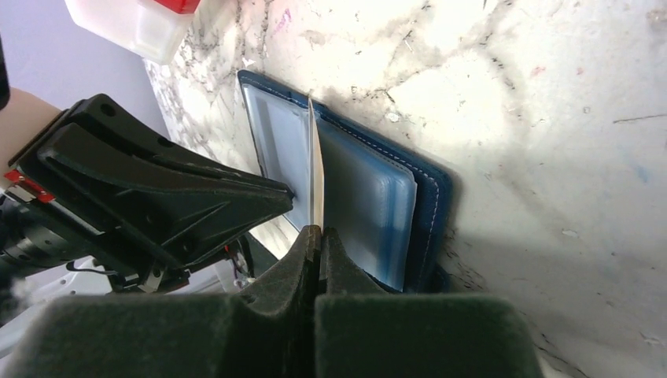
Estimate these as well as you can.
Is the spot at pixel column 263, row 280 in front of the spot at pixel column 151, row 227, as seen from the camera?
yes
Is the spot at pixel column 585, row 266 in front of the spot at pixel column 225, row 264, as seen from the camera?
yes
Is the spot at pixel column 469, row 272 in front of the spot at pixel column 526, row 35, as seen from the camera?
no
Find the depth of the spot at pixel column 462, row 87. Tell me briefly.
About 9.6 cm from the camera.
